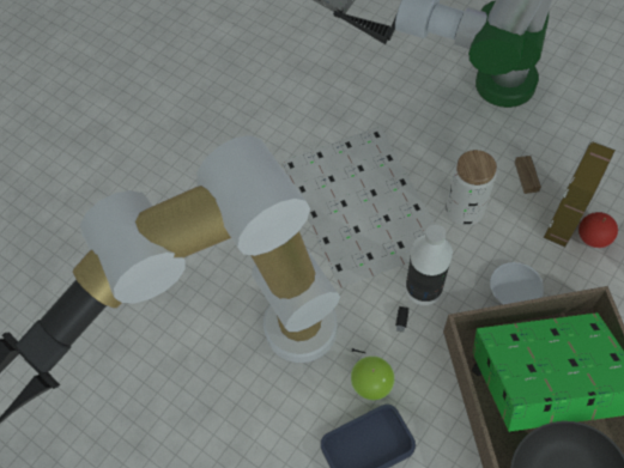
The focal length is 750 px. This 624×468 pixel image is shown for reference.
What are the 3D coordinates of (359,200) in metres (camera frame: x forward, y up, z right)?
(1.425, 0.063, 0.089)

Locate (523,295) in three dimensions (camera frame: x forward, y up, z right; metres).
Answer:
(1.316, -0.105, 0.362)

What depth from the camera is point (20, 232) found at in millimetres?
1419

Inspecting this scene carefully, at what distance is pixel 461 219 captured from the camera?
53.91 inches

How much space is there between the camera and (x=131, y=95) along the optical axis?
1.573 meters

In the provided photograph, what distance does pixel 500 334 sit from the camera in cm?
119.5

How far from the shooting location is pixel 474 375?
49.28 inches

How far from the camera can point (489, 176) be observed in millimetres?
1264

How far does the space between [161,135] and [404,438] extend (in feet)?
2.496

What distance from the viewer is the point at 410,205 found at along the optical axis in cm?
141.6

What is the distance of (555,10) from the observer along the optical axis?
163.4cm

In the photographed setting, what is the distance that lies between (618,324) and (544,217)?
25.6cm

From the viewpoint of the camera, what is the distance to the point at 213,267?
136.8 cm

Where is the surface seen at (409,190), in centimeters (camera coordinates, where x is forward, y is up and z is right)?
(143.1, 8.1, 18.1)
